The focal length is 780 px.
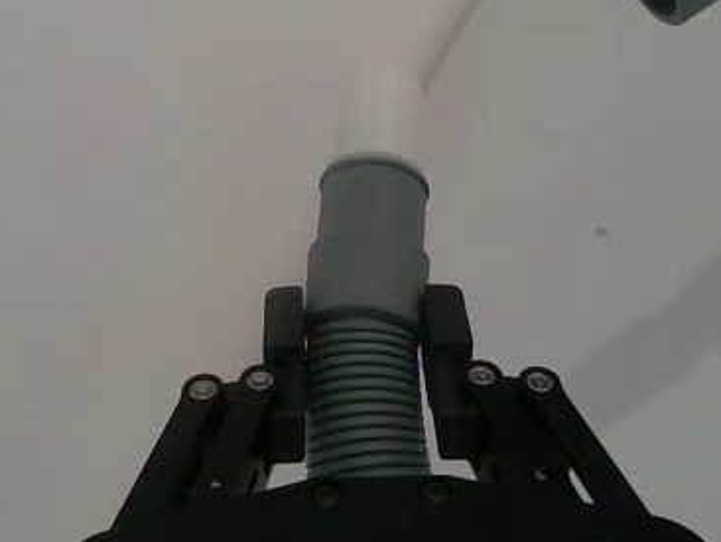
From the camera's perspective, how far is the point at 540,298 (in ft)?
0.90

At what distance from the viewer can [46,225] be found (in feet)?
1.10

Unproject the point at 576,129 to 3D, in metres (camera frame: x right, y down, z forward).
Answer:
(0.089, -0.059, 0.320)

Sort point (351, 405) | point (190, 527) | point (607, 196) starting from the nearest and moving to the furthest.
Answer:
point (190, 527)
point (351, 405)
point (607, 196)

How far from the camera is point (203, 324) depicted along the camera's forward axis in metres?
0.37

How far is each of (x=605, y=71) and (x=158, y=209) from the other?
212 millimetres

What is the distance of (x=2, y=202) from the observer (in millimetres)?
325

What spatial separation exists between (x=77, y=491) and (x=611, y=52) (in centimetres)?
30.4

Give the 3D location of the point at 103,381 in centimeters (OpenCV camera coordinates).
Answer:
(-11.7, 5.0, 35.5)

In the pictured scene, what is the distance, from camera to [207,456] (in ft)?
0.40

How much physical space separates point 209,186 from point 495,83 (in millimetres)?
146

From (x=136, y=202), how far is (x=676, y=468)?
0.25 m

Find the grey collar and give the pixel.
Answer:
(371,237)

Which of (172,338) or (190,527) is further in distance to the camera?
(172,338)

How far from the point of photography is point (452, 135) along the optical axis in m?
0.36

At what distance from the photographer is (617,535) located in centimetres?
9.5

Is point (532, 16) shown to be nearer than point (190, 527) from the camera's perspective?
No

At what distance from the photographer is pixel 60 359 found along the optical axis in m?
0.34
